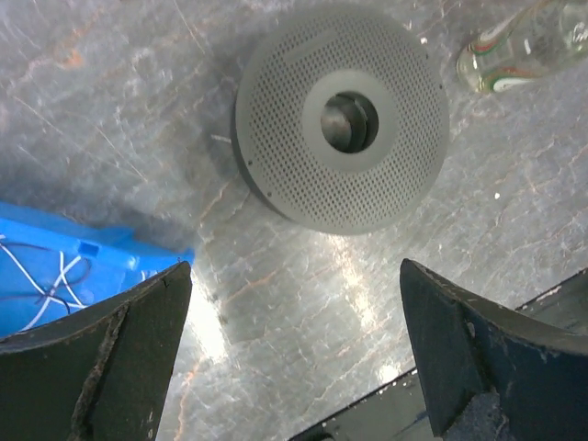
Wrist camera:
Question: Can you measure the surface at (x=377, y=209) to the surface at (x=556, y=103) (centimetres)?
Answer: Approximately 31.5cm.

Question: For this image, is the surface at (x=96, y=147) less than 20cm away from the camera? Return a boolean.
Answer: False

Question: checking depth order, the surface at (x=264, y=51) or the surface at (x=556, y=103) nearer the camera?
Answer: The surface at (x=264, y=51).

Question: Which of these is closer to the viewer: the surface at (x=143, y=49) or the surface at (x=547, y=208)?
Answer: The surface at (x=143, y=49).

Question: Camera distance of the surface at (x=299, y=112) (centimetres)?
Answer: Approximately 30.1cm.

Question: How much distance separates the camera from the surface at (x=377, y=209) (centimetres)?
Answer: Approximately 32.7cm.

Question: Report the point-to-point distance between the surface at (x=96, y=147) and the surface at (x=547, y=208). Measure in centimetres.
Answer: Approximately 52.5cm.

